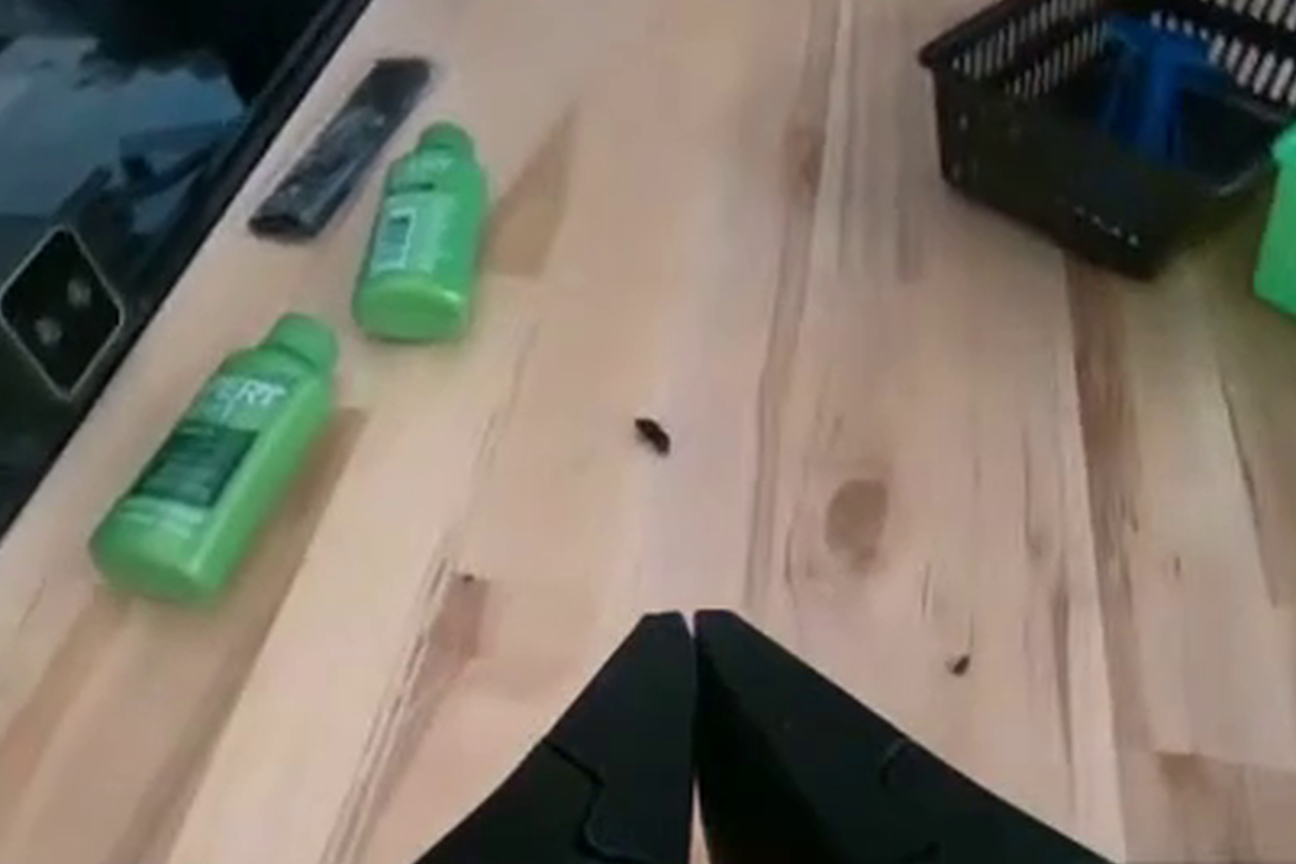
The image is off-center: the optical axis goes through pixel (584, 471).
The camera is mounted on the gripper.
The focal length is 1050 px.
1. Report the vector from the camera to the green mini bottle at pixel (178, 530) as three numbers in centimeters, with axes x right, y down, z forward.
(-11.6, 1.5, 28.4)
